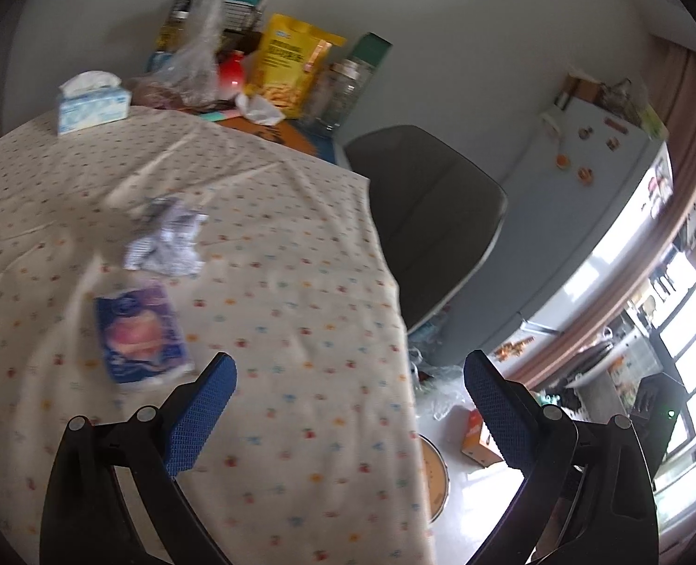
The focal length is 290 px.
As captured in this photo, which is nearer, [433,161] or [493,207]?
[493,207]

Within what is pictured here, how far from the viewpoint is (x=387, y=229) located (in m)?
0.77

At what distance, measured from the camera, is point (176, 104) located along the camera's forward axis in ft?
1.38

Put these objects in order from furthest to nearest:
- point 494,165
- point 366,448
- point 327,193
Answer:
point 494,165 → point 327,193 → point 366,448

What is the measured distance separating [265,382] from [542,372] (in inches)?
55.99

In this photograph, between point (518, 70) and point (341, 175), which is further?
point (518, 70)

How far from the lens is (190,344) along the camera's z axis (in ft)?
0.57

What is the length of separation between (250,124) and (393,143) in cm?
38.4

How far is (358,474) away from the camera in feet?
0.54

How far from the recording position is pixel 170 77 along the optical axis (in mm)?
404

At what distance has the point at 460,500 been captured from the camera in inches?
34.34

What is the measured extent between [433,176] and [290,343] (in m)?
0.65

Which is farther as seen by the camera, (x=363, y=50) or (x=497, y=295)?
(x=497, y=295)

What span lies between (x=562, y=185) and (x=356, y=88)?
31.03 inches

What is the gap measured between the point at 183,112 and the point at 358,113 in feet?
2.08

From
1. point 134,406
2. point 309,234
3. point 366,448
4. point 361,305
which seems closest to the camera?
point 134,406

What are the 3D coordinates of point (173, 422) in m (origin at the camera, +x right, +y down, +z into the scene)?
(-0.050, 0.041, 0.064)

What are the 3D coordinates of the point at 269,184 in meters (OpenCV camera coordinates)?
(-0.112, -0.138, 0.380)

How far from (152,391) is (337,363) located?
5.67 inches

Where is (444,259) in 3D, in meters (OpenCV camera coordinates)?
(0.228, -0.053, 0.649)

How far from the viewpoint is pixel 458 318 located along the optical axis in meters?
1.17

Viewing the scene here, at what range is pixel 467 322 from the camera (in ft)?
3.68

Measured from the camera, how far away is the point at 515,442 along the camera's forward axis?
0.07 metres
